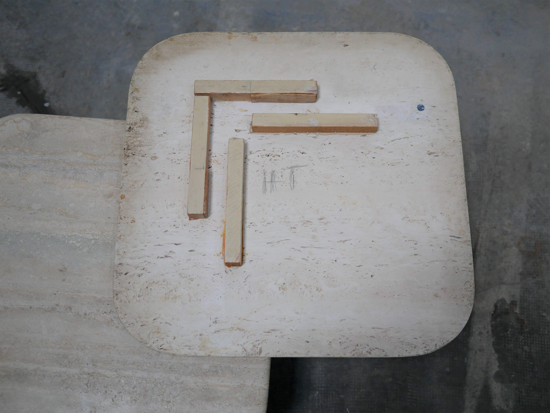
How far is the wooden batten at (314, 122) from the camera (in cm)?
99.2
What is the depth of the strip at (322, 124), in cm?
99.2
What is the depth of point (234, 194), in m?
0.940
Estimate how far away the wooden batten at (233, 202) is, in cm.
95.1
